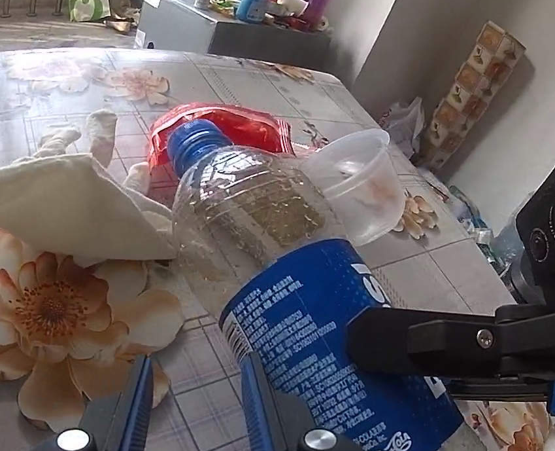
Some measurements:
Depth to the surface at 378,24, please. I need it in m. Reply in plain English.
1.29 meters.

Depth to the surface at 78,373, please. I need it in m. Reply in plain English.
0.15 meters, roughly.

Is the distance from the camera to the surface at 506,175 greater than the distance to the surface at 389,383? (yes/no)
yes

The surface at 380,122: more than 0.8 meters from the lens or not? (yes/no)
yes

How far does the surface at 466,192 lie from the point of view of this shot? I need it in m. Reply in plain English.
1.75 meters from the camera.

Report the point-to-point distance between the surface at 78,373 and the surface at 506,175. I need it in m. Reply in plain English.
It's about 1.85 meters.

